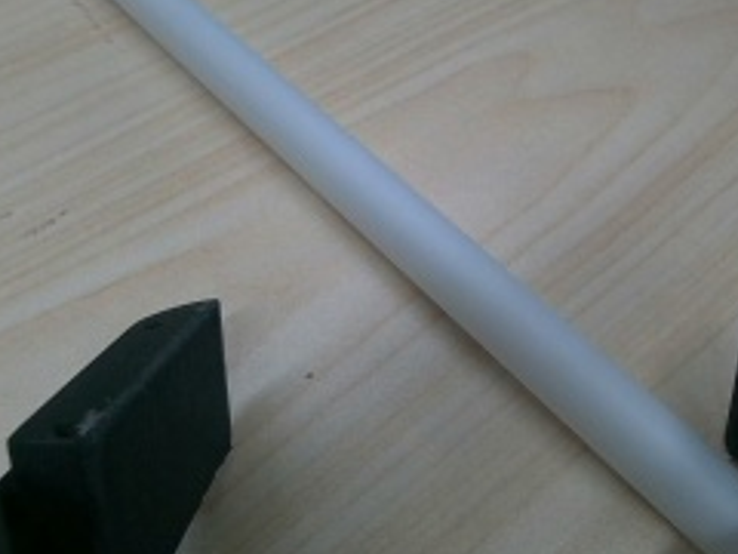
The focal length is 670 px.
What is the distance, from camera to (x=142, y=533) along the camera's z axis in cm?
6.9

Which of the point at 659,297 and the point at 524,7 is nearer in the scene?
the point at 659,297

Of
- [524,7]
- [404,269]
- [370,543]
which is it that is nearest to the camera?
[370,543]

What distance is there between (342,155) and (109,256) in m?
0.05

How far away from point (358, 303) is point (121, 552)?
0.192 feet

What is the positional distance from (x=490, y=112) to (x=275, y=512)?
0.283 ft

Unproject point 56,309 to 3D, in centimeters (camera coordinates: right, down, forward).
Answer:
(-5.3, 0.6, 11.7)

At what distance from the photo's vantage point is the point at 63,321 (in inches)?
4.57

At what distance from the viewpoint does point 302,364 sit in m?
0.11

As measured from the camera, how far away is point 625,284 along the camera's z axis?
11.3 centimetres

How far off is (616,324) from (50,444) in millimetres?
85

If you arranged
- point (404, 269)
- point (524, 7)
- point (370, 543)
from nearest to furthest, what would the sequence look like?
point (370, 543), point (404, 269), point (524, 7)

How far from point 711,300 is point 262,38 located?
10.7cm

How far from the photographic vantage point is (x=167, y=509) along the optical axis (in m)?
0.07

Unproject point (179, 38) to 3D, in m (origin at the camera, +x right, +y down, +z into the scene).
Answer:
(-0.039, -0.050, 0.144)

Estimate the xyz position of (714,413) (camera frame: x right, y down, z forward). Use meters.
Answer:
(0.054, 0.022, 0.100)

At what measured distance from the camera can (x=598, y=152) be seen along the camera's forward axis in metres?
0.13

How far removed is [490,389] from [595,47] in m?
0.08

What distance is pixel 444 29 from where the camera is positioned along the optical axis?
0.483 feet

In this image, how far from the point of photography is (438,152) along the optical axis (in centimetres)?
13.0

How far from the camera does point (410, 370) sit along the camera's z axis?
0.352 feet

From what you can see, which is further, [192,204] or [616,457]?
[192,204]

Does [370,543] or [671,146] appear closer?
[370,543]
